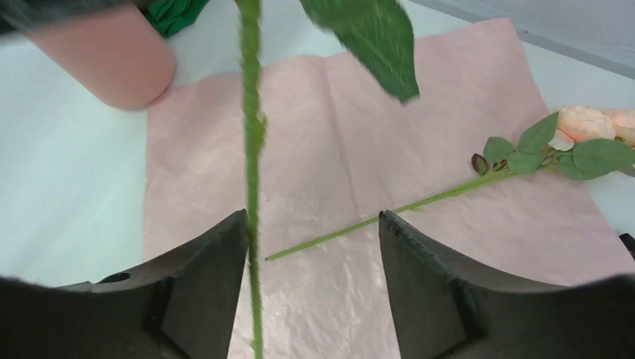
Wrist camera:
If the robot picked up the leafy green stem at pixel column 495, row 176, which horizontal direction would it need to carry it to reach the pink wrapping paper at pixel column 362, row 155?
left
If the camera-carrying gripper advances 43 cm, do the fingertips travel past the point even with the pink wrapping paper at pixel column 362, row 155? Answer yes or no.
yes
